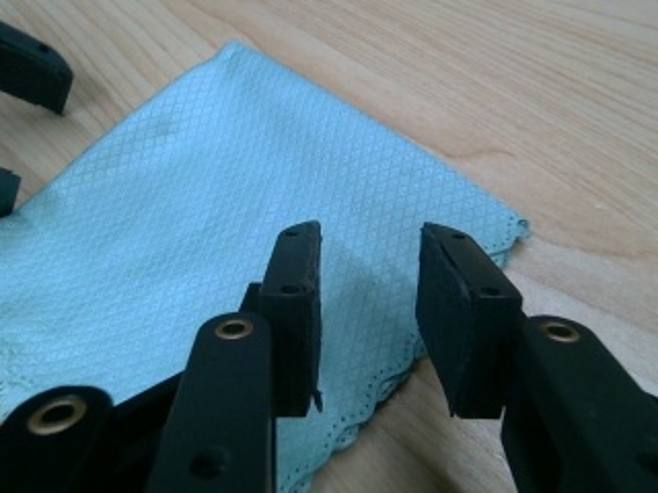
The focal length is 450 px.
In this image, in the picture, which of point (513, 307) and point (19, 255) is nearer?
point (513, 307)

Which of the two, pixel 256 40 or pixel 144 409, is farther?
pixel 256 40

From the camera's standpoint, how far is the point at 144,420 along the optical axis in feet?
0.199

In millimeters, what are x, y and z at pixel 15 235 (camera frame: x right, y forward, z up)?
(-95, 135, 3)

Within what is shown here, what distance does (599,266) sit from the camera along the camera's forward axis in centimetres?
11.5

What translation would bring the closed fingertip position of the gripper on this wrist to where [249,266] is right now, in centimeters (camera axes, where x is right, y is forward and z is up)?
(-3.1, 0.8, 0.1)

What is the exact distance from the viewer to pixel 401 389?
0.105 m

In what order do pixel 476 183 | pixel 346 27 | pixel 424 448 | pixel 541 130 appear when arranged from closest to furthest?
pixel 424 448 < pixel 476 183 < pixel 541 130 < pixel 346 27

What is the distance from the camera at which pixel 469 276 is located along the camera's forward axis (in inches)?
2.83

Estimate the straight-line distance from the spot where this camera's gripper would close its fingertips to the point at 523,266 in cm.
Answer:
4.1

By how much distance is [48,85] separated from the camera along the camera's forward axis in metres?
0.158

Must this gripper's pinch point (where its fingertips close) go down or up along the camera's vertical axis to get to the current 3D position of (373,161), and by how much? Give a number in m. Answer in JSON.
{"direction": "up", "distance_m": 0.031}

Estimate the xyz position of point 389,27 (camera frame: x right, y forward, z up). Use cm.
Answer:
(2.4, 17.5, 8.6)

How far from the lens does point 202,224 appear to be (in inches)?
5.32

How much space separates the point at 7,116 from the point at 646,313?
0.736ft

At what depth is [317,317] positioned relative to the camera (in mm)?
80

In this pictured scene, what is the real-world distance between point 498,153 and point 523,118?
0.018 m

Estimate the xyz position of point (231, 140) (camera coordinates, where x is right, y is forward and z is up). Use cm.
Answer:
(-3.2, 14.5, 3.4)

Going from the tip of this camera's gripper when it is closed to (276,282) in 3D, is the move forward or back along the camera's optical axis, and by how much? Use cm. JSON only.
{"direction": "back", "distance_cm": 3.9}

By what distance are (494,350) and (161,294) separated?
0.092 m

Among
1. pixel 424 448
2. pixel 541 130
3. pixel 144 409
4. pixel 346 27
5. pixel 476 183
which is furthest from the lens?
pixel 346 27

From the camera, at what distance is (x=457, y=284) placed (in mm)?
72

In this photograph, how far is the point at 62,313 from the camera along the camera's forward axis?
4.90 inches

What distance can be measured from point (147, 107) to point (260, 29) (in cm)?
6.4

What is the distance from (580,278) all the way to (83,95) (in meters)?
0.186

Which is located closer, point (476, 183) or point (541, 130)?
point (476, 183)

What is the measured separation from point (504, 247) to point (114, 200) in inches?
4.57
